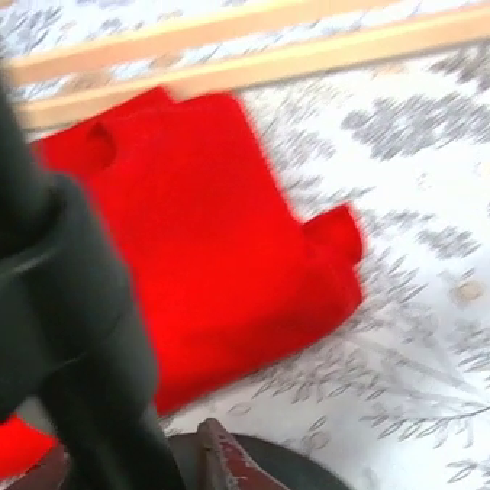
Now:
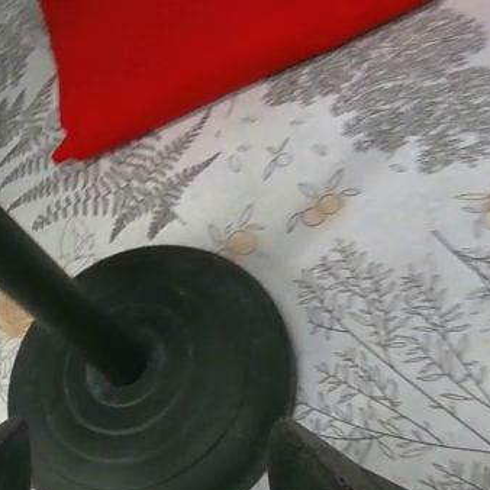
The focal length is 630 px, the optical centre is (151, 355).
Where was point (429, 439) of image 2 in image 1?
out of view
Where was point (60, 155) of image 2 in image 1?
out of view
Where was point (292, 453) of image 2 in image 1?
on the gripper
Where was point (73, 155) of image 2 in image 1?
out of view
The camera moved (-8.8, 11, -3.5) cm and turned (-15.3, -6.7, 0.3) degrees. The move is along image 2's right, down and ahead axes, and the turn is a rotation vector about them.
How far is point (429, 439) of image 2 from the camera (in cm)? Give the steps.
In image 1: out of view, so can't triangulate
Depth by eye ≈ 19.5 cm
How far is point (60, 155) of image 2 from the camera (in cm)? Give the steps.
In image 1: out of view, so can't triangulate
Depth by eye ≈ 30.0 cm
